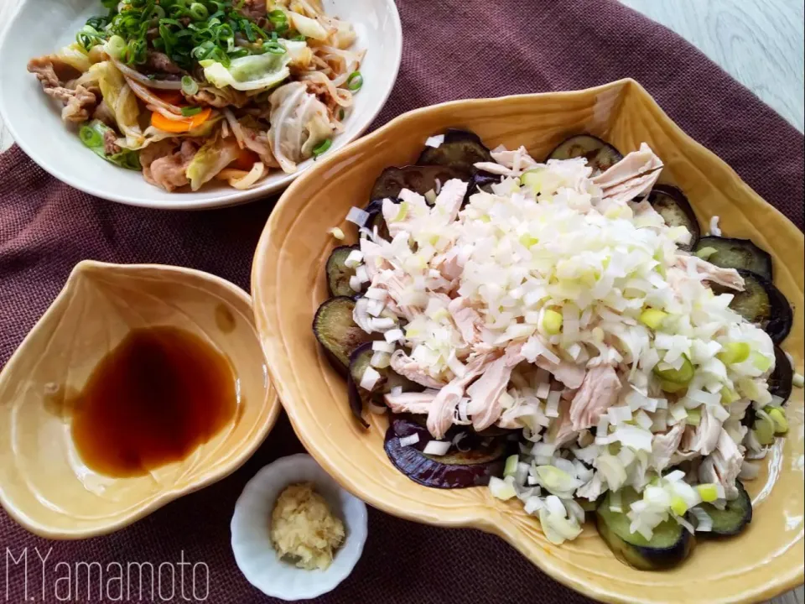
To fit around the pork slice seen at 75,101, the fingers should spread 19 mm.
